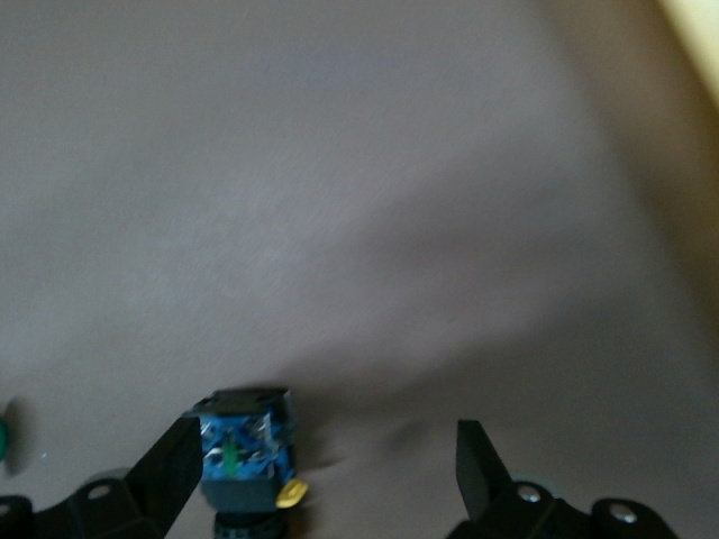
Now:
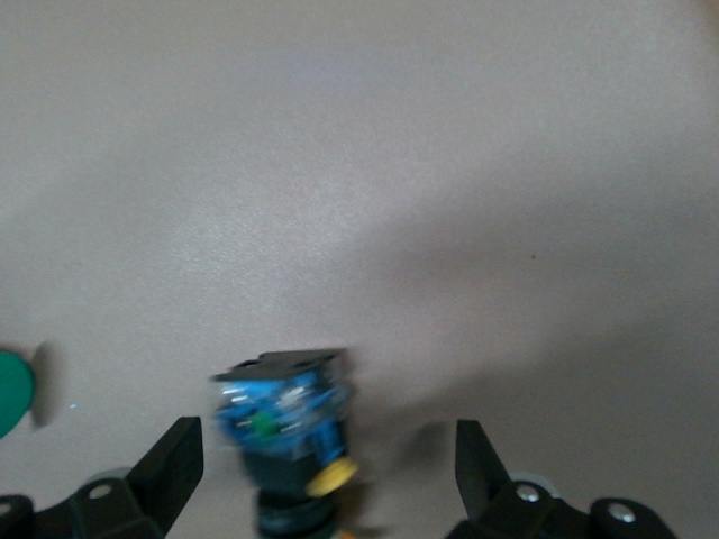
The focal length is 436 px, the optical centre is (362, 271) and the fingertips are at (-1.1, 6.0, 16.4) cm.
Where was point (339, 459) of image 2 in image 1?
[294, 479]
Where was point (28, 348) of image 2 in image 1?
[0, 404]
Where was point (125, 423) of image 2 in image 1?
[97, 461]
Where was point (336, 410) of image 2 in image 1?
[288, 437]
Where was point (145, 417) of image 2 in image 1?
[118, 452]
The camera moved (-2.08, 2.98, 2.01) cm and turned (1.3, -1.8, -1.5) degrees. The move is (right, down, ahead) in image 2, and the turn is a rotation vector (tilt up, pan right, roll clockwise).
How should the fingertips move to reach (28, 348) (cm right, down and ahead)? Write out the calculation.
In image 1: (0, 404)
Lens distortion: small
Corrected for the turn = (0, 404) rotated by (-1.3, 1.8, 1.5) degrees = (17, 402)
Shift in y = 402 - 348 = 54 px
Pixels from centre = 402 - 271 = 131 px
Depth = (focal length * move down - pixels from centre * move ahead) / shift = (436 * 2.98 - 131 * 2.01) / 54 = (1299.28 - 263.31) / 54 = 1035.97 / 54 = 19.2 cm
Right of the camera ≈ -14.9 cm
Down from the camera ≈ 3.5 cm
From the fingertips = (right, down, depth) - fingertips = (-14.9, 3.5, 19.2) - (-1.1, 6.0, 16.4) = (-13.8, -2.5, 2.8) cm
Is that point where the fingertips would close? no
